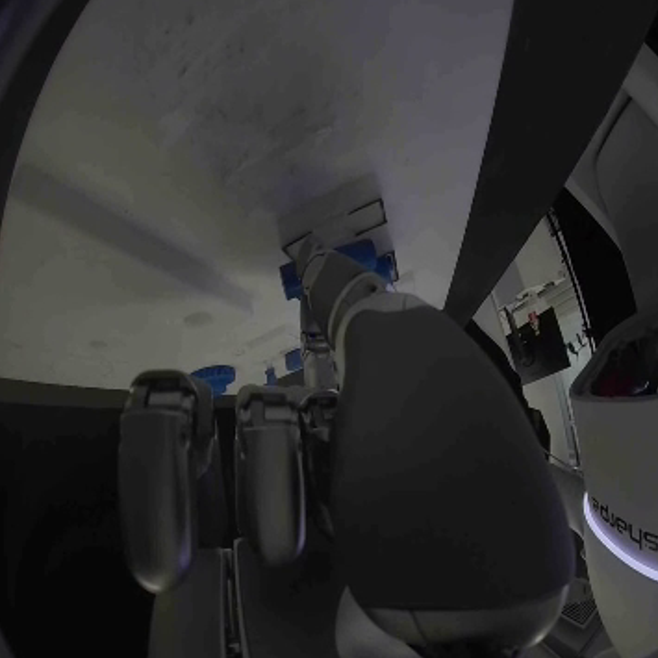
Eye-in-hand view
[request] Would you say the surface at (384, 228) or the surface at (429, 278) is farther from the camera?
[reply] The surface at (429, 278)
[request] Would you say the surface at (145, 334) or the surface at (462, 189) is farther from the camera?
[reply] The surface at (145, 334)
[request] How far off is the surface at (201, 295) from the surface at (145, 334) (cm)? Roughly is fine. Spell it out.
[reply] Six centimetres
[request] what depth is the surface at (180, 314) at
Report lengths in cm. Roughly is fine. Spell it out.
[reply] Sixteen centimetres
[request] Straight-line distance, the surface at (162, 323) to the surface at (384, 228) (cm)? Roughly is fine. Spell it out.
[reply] Sixteen centimetres
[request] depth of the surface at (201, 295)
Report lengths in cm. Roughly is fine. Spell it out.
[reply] Fifteen centimetres
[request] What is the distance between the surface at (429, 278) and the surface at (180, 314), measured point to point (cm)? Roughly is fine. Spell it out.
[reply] Twenty-three centimetres
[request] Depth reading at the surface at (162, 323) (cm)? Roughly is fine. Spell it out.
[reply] Sixteen centimetres
